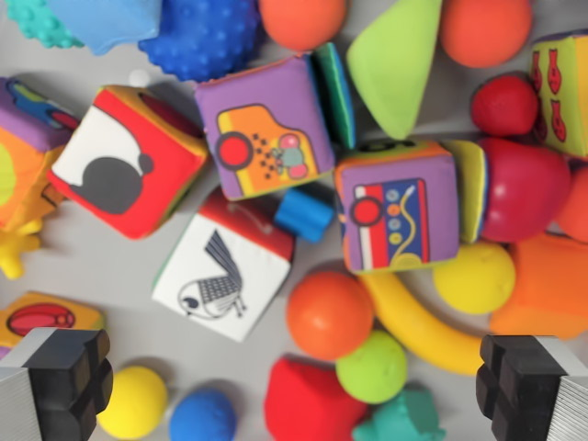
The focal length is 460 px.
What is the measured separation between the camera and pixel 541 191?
0.32m

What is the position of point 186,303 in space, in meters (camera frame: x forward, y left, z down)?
(0.344, 0.085, 0.060)

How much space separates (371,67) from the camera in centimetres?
29.2

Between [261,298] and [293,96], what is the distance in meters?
0.15

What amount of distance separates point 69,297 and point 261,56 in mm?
279

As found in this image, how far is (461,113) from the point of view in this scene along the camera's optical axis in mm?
371

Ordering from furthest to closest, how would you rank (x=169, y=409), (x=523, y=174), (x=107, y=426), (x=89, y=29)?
(x=169, y=409) → (x=107, y=426) → (x=523, y=174) → (x=89, y=29)

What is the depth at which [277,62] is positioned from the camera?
29.4 cm

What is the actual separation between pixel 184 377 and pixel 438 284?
0.26 meters

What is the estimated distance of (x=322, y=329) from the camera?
0.36 metres

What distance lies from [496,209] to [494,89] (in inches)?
3.40

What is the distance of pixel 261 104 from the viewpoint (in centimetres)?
29.5

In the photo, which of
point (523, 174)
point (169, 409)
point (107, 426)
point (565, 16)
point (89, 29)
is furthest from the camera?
point (169, 409)

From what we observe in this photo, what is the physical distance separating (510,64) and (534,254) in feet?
0.49

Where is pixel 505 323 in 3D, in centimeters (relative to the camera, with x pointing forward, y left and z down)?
(39.8, -17.4, 8.7)

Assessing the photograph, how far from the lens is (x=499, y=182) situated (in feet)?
1.05

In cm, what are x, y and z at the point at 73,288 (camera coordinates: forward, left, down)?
(43.0, 21.0, 6.2)

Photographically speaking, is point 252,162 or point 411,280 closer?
point 252,162

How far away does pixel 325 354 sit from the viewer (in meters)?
0.37

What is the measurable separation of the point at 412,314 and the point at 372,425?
119 mm

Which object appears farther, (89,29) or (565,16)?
(565,16)

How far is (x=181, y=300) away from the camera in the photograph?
34.3 cm

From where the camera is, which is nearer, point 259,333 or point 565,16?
point 565,16
